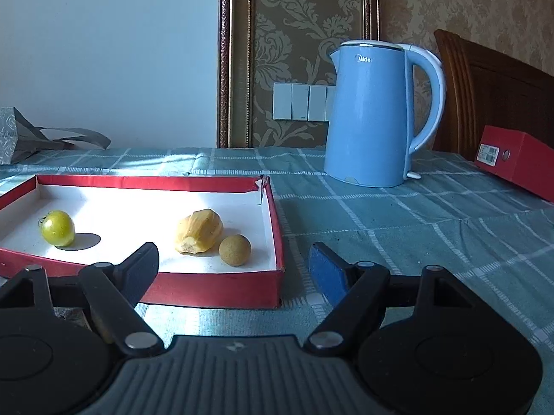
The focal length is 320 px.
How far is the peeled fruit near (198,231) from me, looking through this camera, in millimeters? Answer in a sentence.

By my estimate, the peeled fruit near (198,231) is 277mm from the camera.

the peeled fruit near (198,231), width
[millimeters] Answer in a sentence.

To fit around the peeled fruit near (198,231), the fingers should spread 50mm.

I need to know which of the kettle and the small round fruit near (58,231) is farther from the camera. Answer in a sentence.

Comparing how far the kettle and the small round fruit near (58,231) are from the camera, the farther is the kettle.

